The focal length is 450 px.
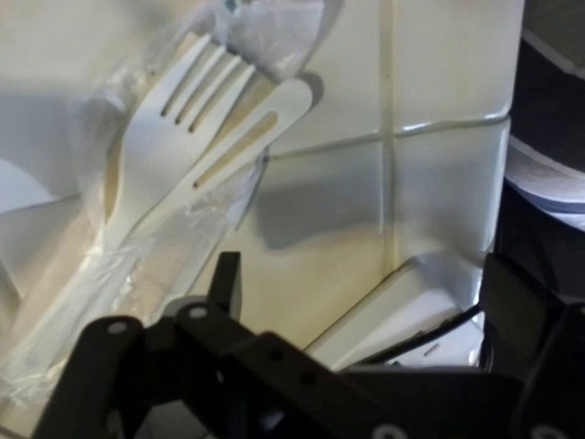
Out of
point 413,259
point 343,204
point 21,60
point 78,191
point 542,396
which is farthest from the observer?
point 413,259

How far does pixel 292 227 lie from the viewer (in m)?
0.19

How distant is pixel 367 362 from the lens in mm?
199

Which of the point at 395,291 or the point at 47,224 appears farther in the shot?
the point at 395,291

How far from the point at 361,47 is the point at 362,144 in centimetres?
3.6

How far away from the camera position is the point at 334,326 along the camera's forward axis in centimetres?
21.0

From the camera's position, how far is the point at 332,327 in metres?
0.21

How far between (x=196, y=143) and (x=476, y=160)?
11.6cm

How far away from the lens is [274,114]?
163mm

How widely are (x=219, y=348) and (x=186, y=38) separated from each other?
3.98 inches

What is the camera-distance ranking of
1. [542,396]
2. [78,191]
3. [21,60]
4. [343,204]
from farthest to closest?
[343,204] > [78,191] > [21,60] > [542,396]

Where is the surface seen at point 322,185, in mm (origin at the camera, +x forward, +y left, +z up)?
(180, -12, 14)

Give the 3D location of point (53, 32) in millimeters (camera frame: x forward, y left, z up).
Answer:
(136, 74, 58)

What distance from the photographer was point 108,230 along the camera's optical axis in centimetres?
16.8

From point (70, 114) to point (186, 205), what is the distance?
0.05 meters

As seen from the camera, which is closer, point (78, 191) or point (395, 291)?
point (78, 191)

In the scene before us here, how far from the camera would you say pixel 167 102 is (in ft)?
0.50

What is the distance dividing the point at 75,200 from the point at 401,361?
0.15m

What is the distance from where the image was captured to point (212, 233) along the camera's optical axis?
7.04 inches

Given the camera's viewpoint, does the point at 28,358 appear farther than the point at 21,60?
Yes

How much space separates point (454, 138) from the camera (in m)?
0.18

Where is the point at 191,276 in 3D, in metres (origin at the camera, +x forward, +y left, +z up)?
(0.185, 0.043, -0.024)

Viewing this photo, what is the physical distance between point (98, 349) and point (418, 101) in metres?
0.14
